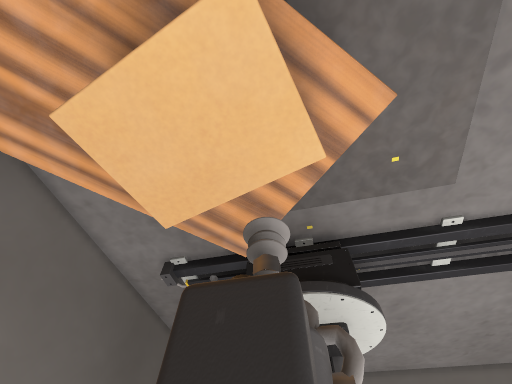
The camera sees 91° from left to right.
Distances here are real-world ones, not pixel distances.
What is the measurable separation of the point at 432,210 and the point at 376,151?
0.304 metres

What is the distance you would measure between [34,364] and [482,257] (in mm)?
1407

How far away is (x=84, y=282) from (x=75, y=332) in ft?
0.473

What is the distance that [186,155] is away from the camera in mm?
216

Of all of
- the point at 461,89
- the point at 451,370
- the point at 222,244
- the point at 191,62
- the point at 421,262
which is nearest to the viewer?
the point at 191,62

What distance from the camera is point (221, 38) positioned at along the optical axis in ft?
0.543

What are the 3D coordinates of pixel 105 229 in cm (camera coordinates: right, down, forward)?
(-51.2, 12.8, 85.9)

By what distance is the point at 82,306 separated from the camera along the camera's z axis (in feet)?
2.640

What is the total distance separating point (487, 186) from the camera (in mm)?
723

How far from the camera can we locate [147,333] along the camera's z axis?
1.083 m

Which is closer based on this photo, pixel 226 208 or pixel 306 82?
pixel 306 82

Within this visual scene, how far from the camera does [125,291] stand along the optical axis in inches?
39.38

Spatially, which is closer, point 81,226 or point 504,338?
point 81,226

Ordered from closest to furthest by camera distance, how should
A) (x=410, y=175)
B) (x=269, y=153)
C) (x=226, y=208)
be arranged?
(x=269, y=153), (x=226, y=208), (x=410, y=175)

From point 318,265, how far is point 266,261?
0.684m

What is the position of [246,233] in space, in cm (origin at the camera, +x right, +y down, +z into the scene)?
(-0.5, 2.1, 13.1)

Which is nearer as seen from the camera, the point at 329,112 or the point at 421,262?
the point at 329,112

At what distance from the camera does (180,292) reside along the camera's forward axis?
1065 millimetres

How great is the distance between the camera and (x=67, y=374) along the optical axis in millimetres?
721

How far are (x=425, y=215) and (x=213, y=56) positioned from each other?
85.1 centimetres

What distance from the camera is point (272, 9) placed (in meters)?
0.253

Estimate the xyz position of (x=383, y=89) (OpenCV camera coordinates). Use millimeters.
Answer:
(149, -120, 295)

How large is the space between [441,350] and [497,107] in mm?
1318
